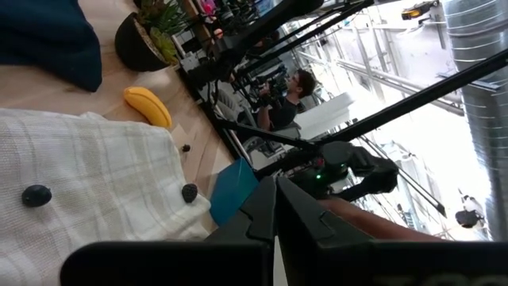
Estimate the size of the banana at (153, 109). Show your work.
Actual span: about 8.7 cm
Edges: (128, 87), (171, 125)
Span in the image = sqrt((171 - 128)^2 + (125 - 87)^2) = 57 px
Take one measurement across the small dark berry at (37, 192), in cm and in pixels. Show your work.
Actual span: about 1.4 cm
Edges: (37, 185), (37, 206)
Span in the image = 206 - 185 = 21 px
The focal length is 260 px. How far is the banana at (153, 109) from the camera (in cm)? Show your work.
Depth = focal length * actual span / span in the image = 260 * 8.7 / 57 = 39.7 cm
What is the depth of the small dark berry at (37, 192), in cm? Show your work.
Depth = focal length * actual span / span in the image = 260 * 1.4 / 21 = 17.3 cm
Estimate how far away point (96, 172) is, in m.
0.238
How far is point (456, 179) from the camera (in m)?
3.321
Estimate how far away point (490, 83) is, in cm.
213.3
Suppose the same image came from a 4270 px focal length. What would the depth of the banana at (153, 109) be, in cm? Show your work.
Depth = focal length * actual span / span in the image = 4270 * 8.7 / 57 = 651.7 cm
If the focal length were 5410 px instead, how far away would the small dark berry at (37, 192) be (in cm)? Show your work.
Depth = focal length * actual span / span in the image = 5410 * 1.4 / 21 = 360.7 cm
